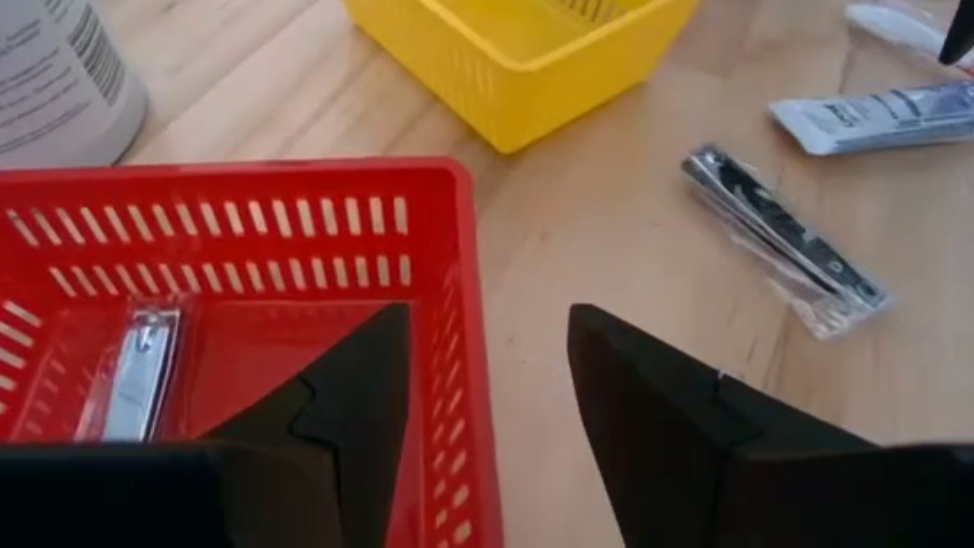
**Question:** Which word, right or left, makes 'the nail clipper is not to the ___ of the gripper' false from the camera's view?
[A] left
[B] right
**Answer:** [A]

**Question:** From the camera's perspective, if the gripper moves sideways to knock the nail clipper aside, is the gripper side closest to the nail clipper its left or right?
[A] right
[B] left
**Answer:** [B]

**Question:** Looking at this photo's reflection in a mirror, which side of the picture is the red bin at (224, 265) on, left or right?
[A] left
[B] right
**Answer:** [B]

